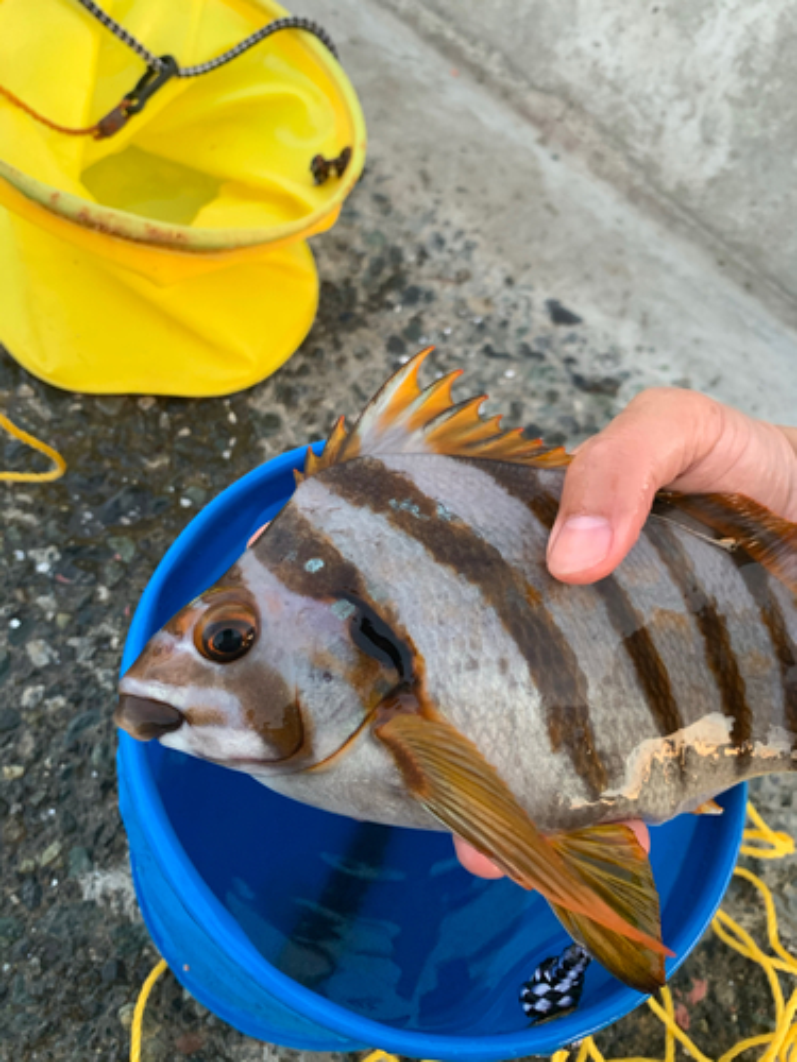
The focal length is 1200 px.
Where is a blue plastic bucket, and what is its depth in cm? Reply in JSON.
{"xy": [353, 882], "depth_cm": 44.6}
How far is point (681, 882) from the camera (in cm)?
44.7
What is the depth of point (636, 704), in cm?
36.6
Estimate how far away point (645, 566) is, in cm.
38.0
